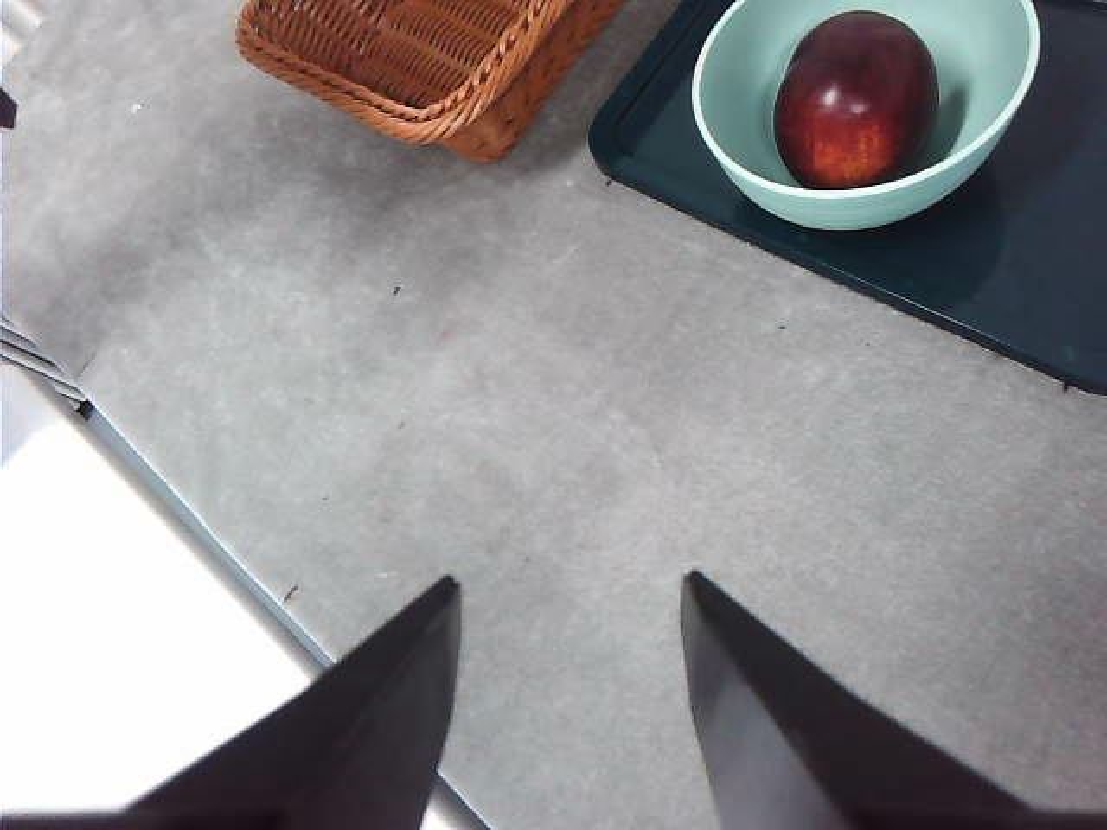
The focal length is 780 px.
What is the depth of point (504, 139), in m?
0.400
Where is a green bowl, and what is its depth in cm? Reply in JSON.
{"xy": [742, 149], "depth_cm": 32.0}
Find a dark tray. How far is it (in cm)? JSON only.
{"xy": [1038, 293], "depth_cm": 29.0}
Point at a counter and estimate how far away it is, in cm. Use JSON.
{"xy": [518, 415], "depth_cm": 35.3}
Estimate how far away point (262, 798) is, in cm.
6.8
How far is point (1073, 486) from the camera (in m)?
0.267
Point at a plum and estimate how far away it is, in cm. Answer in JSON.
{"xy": [853, 97], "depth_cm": 28.4}
